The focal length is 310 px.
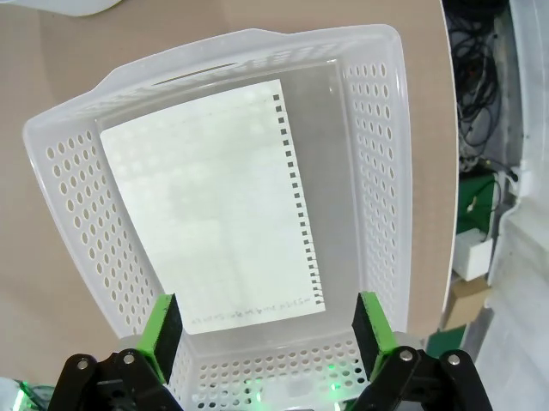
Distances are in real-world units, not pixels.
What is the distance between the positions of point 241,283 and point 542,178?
1.467 m

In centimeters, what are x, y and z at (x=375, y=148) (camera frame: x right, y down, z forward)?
(6.5, -3.7, 19.1)

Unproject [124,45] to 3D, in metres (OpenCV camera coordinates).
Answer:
(-0.108, -0.117, 0.187)

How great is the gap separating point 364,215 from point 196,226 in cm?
13.6

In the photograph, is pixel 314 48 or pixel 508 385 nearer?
pixel 314 48

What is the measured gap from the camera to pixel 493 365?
4.624ft

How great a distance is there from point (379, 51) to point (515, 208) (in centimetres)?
150.7

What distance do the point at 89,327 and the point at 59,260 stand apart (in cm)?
8.9

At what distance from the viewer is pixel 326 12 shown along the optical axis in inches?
7.47

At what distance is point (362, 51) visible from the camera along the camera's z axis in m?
0.168

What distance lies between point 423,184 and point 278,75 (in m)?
0.151

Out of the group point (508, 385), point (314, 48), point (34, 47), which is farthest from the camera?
point (508, 385)

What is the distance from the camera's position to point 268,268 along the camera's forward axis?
26.4cm

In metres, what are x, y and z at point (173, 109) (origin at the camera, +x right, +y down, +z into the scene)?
(-0.071, -0.068, 0.206)

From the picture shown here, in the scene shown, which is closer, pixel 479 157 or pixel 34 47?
pixel 34 47

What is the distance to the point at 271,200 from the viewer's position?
24.1 cm

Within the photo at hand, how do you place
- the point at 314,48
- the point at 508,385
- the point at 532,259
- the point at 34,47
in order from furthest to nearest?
the point at 508,385, the point at 532,259, the point at 34,47, the point at 314,48

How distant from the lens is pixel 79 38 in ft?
0.587

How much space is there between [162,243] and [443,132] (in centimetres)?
25.2

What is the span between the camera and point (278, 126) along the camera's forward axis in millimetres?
219

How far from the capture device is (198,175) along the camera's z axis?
22.8cm

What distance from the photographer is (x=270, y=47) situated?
0.135m

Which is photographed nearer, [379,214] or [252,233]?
[379,214]
